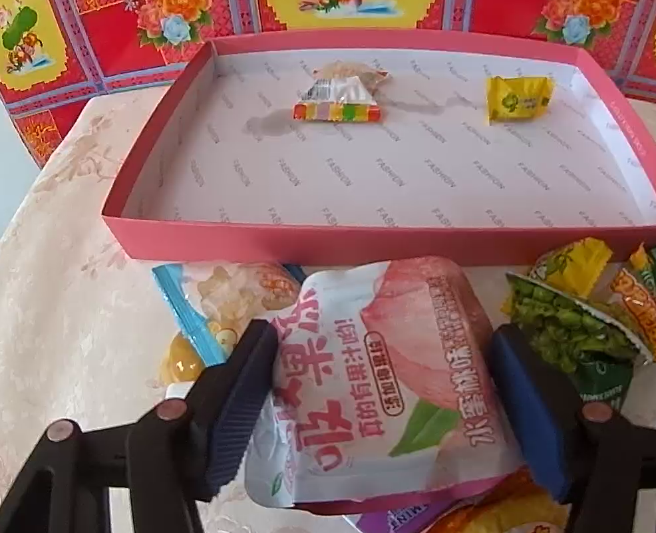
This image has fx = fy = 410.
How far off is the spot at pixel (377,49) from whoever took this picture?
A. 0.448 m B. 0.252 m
B.
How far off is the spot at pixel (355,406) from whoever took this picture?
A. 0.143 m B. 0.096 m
B.
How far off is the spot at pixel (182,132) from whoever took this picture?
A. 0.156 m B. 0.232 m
B.
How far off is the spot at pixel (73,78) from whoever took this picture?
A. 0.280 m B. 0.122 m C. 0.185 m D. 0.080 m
A.
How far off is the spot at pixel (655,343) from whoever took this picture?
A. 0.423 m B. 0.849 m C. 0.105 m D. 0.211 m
C.
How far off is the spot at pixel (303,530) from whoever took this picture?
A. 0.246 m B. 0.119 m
B.
